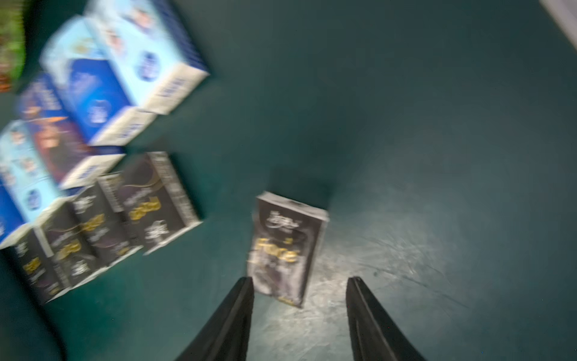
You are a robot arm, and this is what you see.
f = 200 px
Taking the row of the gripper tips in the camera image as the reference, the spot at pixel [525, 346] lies below it.
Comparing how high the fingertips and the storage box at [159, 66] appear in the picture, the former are lower.
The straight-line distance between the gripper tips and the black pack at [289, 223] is 1.6 inches.
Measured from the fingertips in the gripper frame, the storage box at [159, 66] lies 3.6 inches left, 3.5 inches up and 3.6 inches forward.
